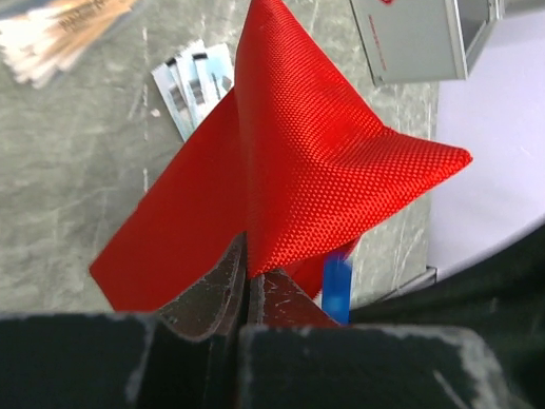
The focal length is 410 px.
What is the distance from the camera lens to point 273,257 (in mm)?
108

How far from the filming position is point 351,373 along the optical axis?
0.103 ft

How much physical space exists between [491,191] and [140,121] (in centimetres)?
65.4

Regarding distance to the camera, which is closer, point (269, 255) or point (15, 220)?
point (269, 255)

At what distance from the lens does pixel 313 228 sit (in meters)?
0.107

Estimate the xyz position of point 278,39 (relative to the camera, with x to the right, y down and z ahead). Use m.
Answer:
(0.002, -0.060, 0.147)

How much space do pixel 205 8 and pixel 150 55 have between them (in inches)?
2.69

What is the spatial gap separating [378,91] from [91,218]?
16.75 inches

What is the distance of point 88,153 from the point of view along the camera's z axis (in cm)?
27.3

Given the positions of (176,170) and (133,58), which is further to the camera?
(133,58)

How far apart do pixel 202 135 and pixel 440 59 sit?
1.298 feet

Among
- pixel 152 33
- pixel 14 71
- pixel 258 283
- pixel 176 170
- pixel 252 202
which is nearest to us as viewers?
pixel 258 283

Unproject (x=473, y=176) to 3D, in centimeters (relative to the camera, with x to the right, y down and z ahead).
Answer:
(36.8, -5.1, 75.0)

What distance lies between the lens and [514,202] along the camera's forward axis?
2.333ft

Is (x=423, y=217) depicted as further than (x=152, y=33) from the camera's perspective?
Yes

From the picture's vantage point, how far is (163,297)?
0.199m

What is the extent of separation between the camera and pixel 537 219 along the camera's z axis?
2.262 ft

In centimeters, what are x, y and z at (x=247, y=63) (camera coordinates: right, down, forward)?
(-0.9, -5.0, 14.6)

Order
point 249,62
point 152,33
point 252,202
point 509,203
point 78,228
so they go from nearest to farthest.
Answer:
point 252,202 < point 249,62 < point 78,228 < point 152,33 < point 509,203

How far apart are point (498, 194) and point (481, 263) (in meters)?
0.652

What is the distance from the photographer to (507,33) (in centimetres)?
68.9

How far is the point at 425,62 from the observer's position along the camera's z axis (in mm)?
488

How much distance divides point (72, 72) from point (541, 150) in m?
0.710
